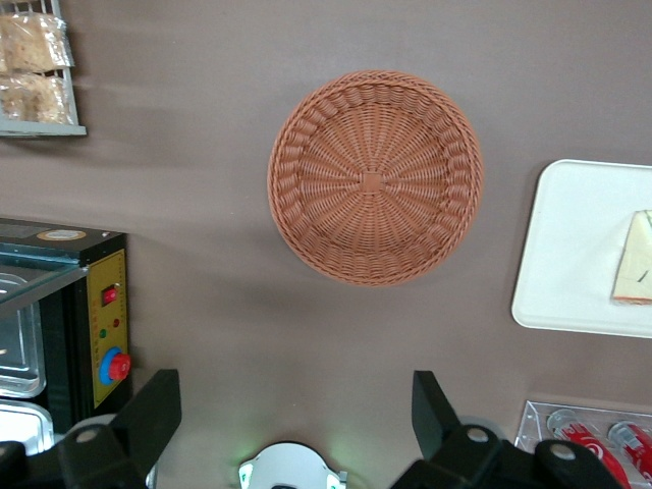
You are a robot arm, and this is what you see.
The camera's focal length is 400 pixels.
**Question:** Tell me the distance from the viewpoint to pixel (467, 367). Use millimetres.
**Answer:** 668 millimeters

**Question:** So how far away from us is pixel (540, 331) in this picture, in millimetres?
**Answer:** 644 millimeters

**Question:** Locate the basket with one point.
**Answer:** (374, 175)

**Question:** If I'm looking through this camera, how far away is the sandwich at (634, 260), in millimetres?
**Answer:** 602 millimeters

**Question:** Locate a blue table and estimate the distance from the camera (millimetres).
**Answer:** not found

